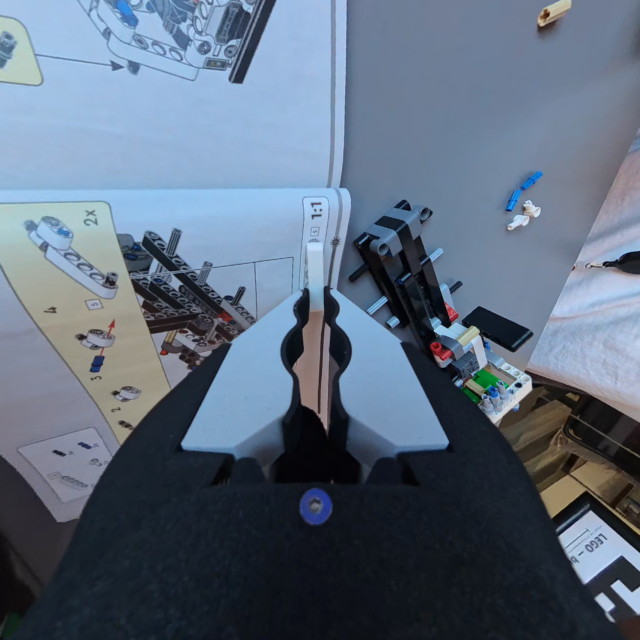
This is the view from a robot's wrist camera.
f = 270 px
Query: How do point (94, 57) and point (544, 473) compare, which is closer to the camera?
Result: point (94, 57)
Query: From this vantage point, how far off is point (126, 554) (inches)?
Result: 1.7 in
Query: So how much further back is point (16, 603) than point (164, 269), then (inches)?
Result: 1.9 in
Query: Give the depth of point (498, 371) relative to the camera. Measure in inches.
Result: 10.4 in
Query: how far is it point (323, 218) to point (94, 57)
Measure in inches.
Result: 3.8 in
